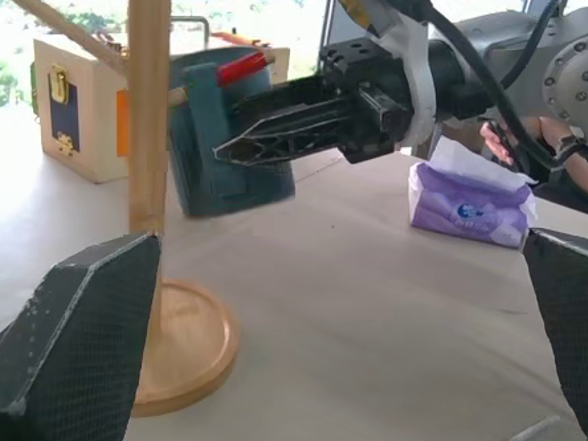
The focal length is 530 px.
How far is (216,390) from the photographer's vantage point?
30.6 centimetres

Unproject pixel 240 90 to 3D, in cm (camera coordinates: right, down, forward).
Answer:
(-2.9, -7.0, 28.2)

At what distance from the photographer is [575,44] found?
0.270 meters

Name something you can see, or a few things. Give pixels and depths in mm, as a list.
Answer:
- red-tipped peg (241,65): 277 mm
- mug (203,180): 294 mm

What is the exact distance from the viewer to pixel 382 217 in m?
0.533

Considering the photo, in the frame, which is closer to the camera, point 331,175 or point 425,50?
point 425,50

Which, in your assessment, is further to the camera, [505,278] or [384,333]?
[505,278]

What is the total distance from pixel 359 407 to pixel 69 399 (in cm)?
26.4

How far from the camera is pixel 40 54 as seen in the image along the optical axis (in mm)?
514

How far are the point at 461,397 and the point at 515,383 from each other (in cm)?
4.5

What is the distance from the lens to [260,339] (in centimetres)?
34.8

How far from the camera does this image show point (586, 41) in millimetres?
267

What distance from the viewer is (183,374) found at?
0.984 ft

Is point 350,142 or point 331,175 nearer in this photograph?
point 350,142

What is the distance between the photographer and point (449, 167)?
516 mm

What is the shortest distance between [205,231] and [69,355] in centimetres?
40.2

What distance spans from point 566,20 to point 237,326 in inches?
10.44

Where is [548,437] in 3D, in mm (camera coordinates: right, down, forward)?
(148, 126, 300)
